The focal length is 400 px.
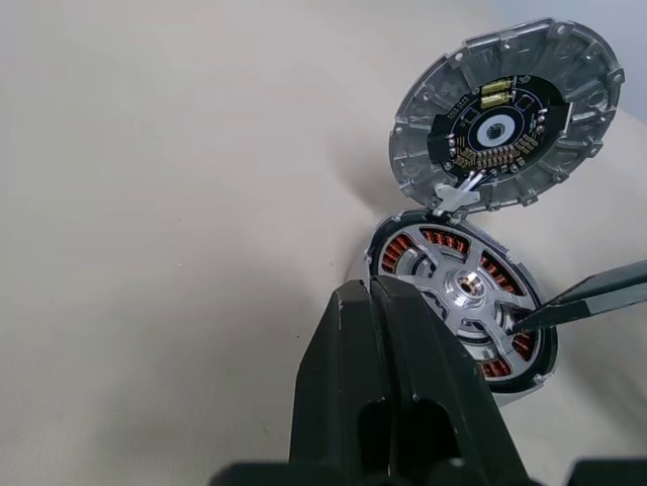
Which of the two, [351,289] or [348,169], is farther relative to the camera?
[348,169]

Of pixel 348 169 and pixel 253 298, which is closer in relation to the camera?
pixel 253 298

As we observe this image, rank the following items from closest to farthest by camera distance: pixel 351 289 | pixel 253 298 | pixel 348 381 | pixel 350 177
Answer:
pixel 348 381, pixel 351 289, pixel 253 298, pixel 350 177

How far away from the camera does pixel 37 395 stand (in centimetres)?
10.8

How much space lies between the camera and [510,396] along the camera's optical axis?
0.496 feet

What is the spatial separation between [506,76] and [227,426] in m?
0.16

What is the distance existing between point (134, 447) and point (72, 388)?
2.5cm

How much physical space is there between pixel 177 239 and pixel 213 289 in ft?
0.08

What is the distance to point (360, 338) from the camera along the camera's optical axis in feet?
0.23

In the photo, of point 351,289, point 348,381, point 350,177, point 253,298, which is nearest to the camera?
point 348,381

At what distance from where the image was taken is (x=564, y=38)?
137 mm

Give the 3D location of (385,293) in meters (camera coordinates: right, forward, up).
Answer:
(0.013, 0.084, -0.010)

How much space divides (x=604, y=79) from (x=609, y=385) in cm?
15.2

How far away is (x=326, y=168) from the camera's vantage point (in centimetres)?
21.0

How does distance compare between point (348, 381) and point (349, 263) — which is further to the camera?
point (349, 263)

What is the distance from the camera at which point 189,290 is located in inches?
5.61

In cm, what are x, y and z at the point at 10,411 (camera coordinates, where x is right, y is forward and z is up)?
(-8.3, 10.4, -4.4)

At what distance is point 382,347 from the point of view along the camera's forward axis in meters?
0.07

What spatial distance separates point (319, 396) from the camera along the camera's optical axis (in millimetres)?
63

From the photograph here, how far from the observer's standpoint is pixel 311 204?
192 millimetres

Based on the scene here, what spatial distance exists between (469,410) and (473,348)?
0.343 feet

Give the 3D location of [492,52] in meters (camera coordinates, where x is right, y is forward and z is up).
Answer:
(0.060, 0.141, 0.069)

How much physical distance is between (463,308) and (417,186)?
5.8 cm
